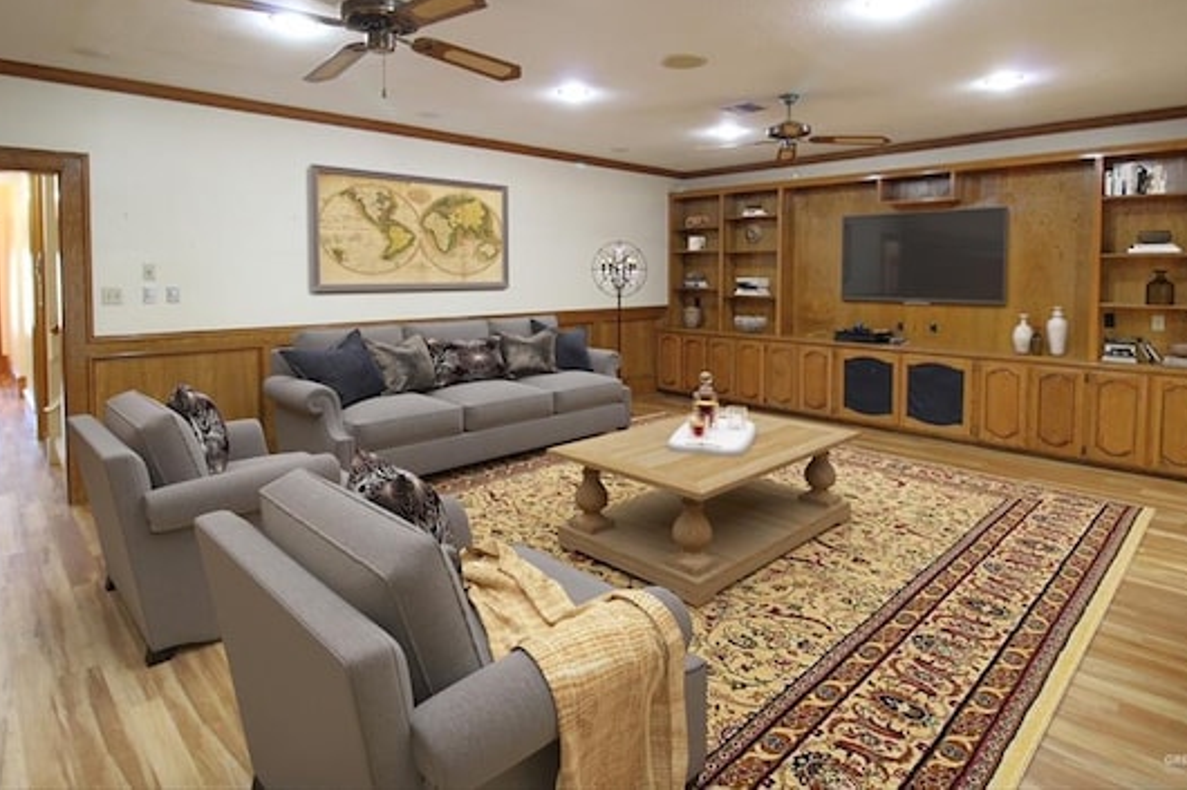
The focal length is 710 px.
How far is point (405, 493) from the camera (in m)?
1.817
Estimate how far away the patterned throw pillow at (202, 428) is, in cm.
292.4
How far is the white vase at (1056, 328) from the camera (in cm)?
524.2
